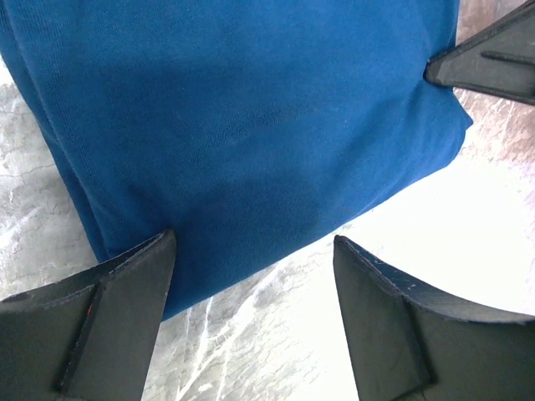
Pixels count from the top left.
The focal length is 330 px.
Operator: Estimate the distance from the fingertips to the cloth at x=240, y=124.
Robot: 54 mm
